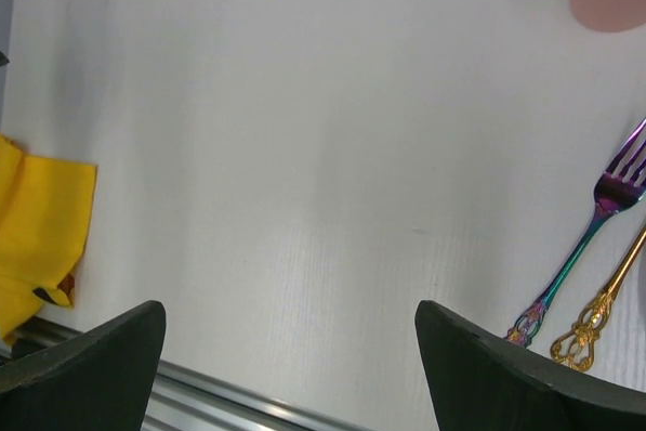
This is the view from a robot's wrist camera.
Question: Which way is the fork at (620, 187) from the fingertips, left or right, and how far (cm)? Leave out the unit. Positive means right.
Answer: 21.5

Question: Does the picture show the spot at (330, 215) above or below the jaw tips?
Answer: Above.

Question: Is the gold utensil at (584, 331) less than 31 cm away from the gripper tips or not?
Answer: Yes.

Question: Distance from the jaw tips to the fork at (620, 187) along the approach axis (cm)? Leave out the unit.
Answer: 12.7

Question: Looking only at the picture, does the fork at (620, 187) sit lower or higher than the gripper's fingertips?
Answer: Higher.

